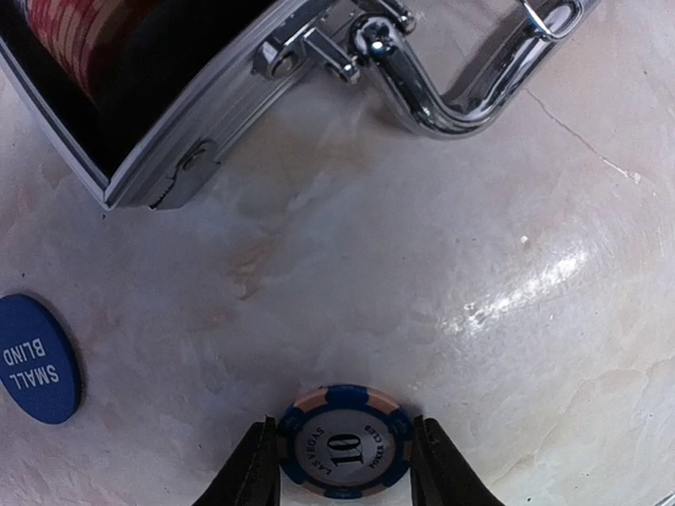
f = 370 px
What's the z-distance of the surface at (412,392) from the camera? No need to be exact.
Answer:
Its depth is about 4 inches.
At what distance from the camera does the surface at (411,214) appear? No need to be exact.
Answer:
Close to 4 inches.
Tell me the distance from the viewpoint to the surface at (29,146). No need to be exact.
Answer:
Looks like 4 inches.
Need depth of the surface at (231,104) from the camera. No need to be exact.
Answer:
3 inches.
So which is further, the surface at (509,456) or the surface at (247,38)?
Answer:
It's the surface at (509,456).
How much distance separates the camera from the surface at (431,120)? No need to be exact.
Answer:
Roughly 3 inches.
